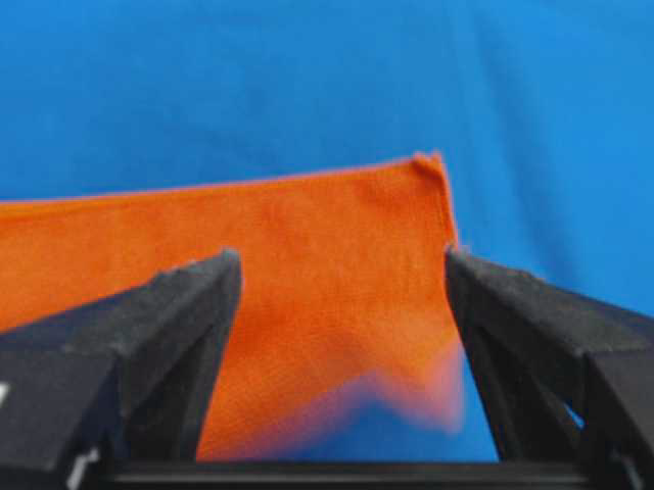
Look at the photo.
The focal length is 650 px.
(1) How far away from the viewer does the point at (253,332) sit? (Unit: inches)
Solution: 10.5 in
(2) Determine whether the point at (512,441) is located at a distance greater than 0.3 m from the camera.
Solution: no
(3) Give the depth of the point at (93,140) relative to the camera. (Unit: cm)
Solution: 31.0 cm
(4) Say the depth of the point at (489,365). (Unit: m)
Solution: 0.133 m
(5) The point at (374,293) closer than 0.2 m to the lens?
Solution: no
